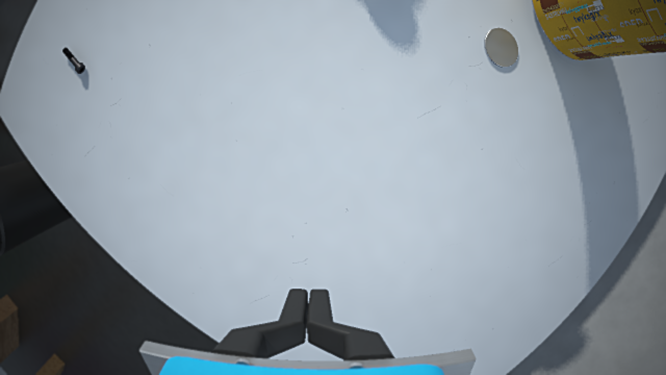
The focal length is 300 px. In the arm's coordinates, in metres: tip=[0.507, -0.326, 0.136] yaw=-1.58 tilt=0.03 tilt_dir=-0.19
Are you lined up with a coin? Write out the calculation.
Coin: at (501, 47)
Going straight down, the gripper lands at: (314, 245)
Gap right in the image ≈ 0.115 m
Gap up in the image ≈ 0.126 m
Image right, in the arm's axes = (cos(yaw), sin(yaw)) = (cos(-1.58), sin(-1.58)) = (-0.009, -1.000)
Image up, in the arm's axes = (-sin(yaw), cos(yaw)) = (1.000, -0.009)
Move = gap right × image right + gap up × image up = 0.115 × (-0.009, -1.000) + 0.126 × (1.000, -0.009) = (0.125, -0.116) m
Target = tip + move = (0.507, -0.326) + (0.125, -0.116) = (0.632, -0.442) m
Length of the move = √(0.125² + (-0.116)²) = 0.171 m
Lined up (within 0.02 m)? 0.171 ≥ 0.02, so no
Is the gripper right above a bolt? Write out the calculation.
Bolt: at (74, 60)
Going straight down, the gripper lands at: (314, 245)
Gap right in the image ≈ -0.171 m
Gap up in the image ≈ 0.131 m
Image right, in the arm's axes = (cos(yaw), sin(yaw)) = (cos(-1.58), sin(-1.58)) = (-0.009, -1.000)
Image up, in the arm's axes = (-sin(yaw), cos(yaw)) = (1.000, -0.009)
Move = gap right × image right + gap up × image up = -0.171 × (-0.009, -1.000) + 0.131 × (1.000, -0.009) = (0.133, 0.170) m
Target = tip + move = (0.507, -0.326) + (0.133, 0.170) = (0.640, -0.156) m
Length of the move = √(0.133² + 0.170²) = 0.216 m
Lined up (within 0.02 m)? 0.216 ≥ 0.02, so no
